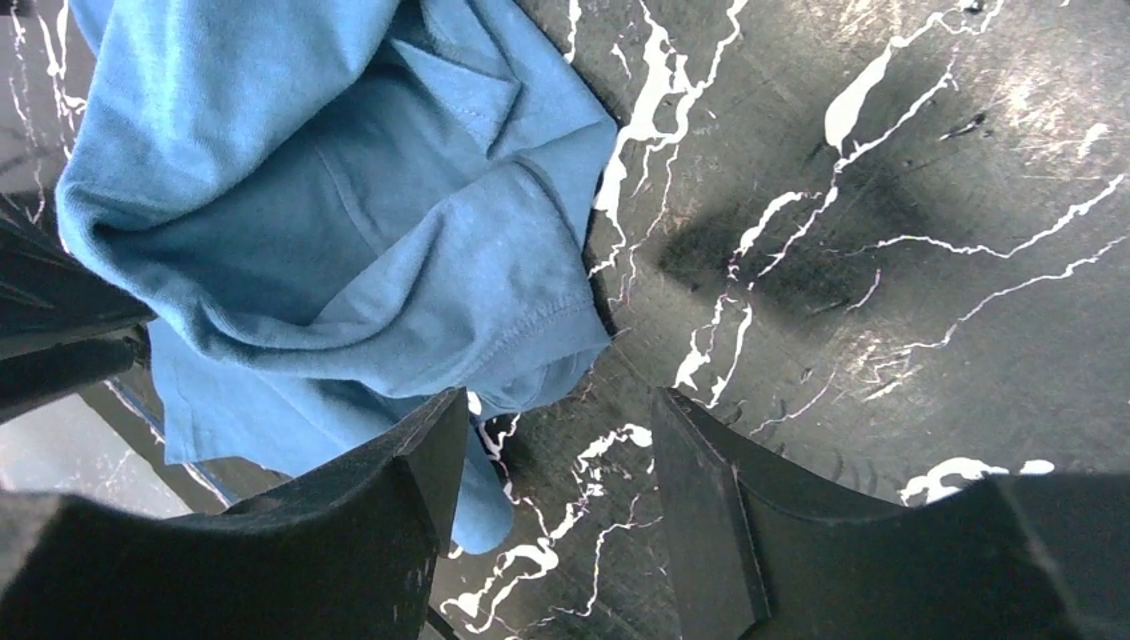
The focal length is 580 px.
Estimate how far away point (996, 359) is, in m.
0.168
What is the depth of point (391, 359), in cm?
19.6
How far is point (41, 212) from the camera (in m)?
0.410
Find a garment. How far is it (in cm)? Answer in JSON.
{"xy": [327, 186], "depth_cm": 20.8}
